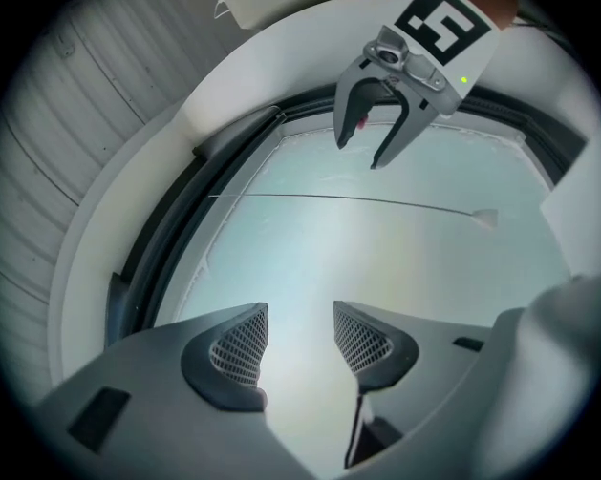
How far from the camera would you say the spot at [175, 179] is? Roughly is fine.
Approximately 70 cm.
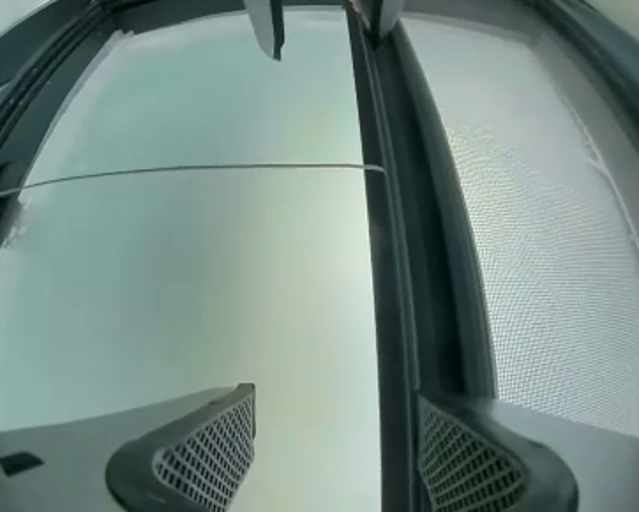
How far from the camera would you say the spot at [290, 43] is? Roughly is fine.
Approximately 29 cm.
